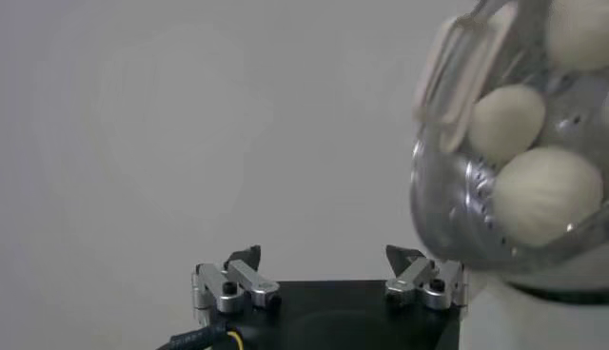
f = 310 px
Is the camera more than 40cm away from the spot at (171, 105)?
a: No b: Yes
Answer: b
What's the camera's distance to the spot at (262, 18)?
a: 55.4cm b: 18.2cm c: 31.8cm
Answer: a
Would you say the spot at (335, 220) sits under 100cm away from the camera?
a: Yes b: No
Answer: a
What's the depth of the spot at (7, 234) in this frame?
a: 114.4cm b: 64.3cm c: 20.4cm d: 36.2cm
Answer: b
